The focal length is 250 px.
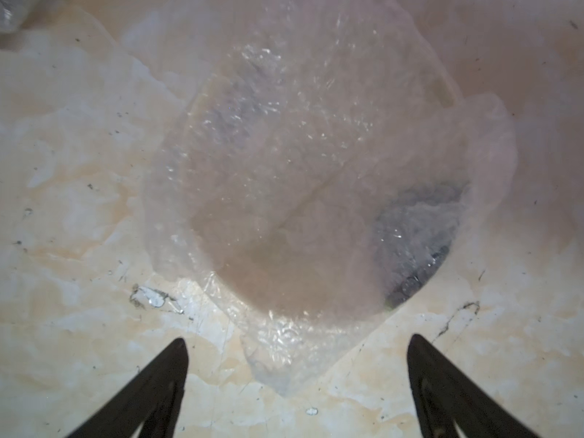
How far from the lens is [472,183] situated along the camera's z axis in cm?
15.6

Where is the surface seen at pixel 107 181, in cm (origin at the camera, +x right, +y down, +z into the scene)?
(-10.9, -2.1, 14.4)

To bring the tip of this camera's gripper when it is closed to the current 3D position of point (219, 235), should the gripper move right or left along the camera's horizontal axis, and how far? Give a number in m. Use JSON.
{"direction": "left", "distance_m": 0.045}

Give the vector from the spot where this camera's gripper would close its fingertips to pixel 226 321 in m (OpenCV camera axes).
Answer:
(-0.043, 0.012, 0.062)

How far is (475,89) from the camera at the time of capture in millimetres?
150

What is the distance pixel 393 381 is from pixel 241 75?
0.681 ft

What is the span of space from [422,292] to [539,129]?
4.80 inches

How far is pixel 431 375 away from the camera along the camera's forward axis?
0.080 m

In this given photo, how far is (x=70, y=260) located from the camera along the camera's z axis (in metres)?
0.151

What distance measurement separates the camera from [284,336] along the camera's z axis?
0.160m

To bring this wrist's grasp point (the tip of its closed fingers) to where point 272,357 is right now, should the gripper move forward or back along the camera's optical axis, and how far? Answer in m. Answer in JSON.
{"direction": "forward", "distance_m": 0.066}

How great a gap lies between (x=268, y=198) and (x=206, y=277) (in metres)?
0.061

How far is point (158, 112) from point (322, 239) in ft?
0.392

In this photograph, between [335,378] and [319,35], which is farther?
[335,378]

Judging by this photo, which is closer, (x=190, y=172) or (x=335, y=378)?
(x=190, y=172)

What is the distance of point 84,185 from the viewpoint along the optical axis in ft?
0.472

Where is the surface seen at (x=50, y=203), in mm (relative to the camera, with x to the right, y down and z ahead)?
(-143, -8, 145)

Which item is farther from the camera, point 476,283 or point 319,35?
point 476,283

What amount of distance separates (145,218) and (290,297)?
10.0cm

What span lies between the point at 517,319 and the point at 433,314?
0.196ft

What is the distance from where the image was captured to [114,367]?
0.161 meters

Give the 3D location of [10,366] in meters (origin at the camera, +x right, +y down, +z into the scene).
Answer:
(-0.181, 0.089, 0.159)

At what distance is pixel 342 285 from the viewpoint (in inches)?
6.24

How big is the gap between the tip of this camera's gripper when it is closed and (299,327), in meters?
0.067

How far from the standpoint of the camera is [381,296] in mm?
161
